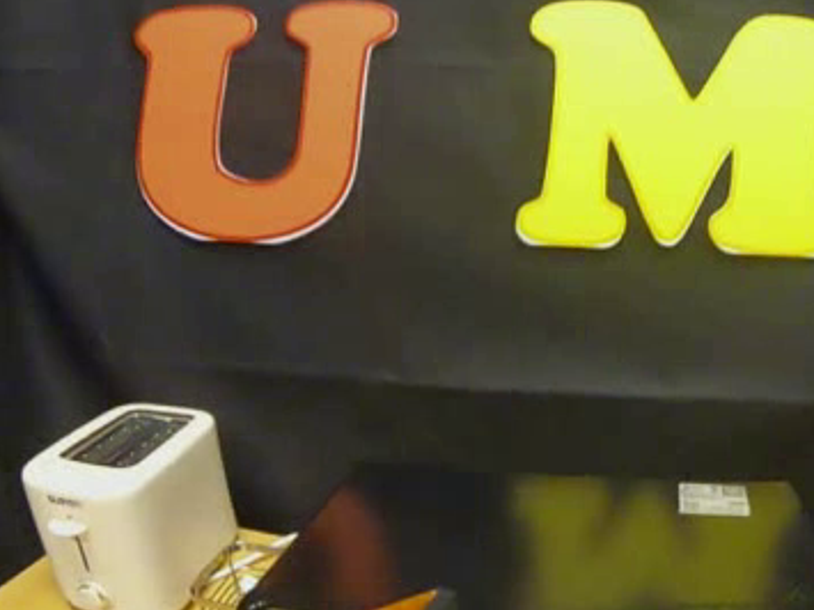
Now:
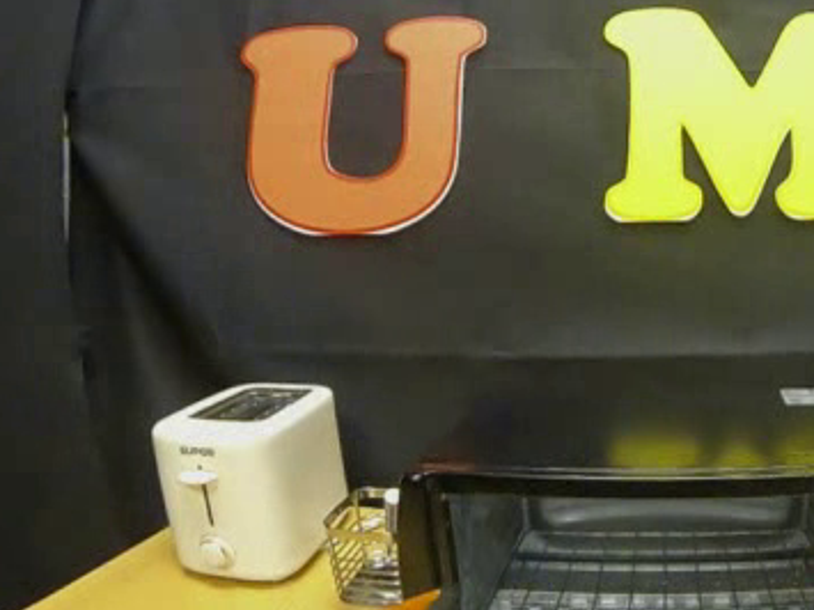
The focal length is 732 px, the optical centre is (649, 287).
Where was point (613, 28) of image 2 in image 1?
[541, 21]
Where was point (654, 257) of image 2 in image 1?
[568, 285]
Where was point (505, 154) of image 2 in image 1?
[410, 160]
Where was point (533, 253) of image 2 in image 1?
[436, 272]
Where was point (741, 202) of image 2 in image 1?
[669, 230]
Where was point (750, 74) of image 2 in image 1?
[693, 83]
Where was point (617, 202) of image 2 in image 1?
[530, 222]
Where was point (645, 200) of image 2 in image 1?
[561, 221]
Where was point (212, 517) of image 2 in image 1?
[86, 563]
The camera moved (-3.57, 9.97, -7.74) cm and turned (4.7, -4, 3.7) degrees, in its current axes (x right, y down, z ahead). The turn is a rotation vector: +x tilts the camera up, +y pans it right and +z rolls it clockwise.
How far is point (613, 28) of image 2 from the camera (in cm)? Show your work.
Same point in image 1: (541, 21)
Lens distortion: too large to triangulate
Depth by eye ≈ 79.9 cm
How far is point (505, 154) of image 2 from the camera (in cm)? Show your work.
Same point in image 1: (410, 160)
Lens distortion: too large to triangulate
Depth by eye ≈ 79.3 cm
